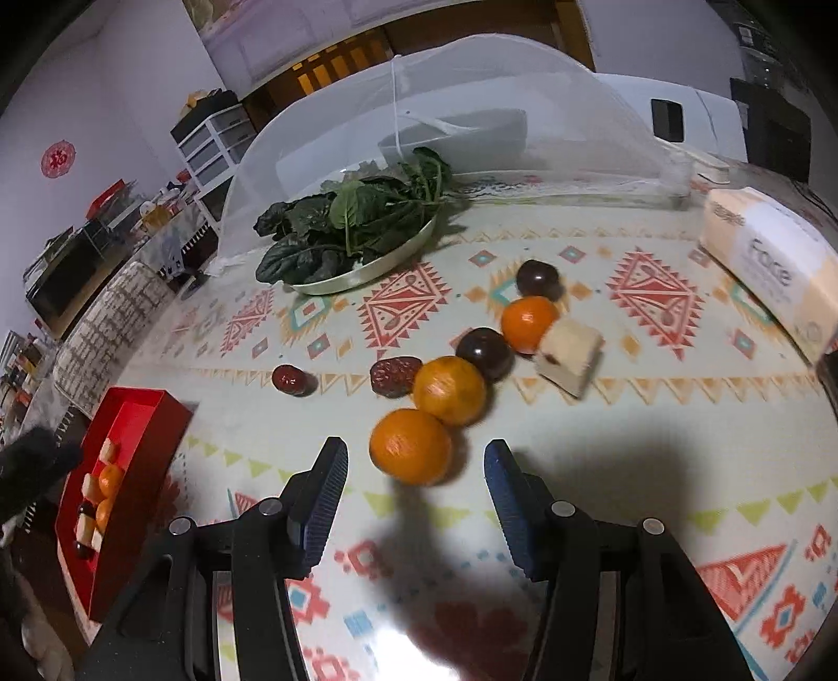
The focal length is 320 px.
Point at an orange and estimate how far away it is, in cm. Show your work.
Pixel: (411, 445)
Edges: (371, 433), (450, 459)
Size in the image = √((450 - 371)² + (459 - 433)²) = 83 px
Real size ≈ 3.4 cm
Distance = focal length × real size / size in the image = 320 × 3.4 / 83 = 13.1 cm
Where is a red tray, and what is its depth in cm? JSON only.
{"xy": [146, 426], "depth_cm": 19.2}
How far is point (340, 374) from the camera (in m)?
0.21
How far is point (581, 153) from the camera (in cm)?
23.3
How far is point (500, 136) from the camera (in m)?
0.26
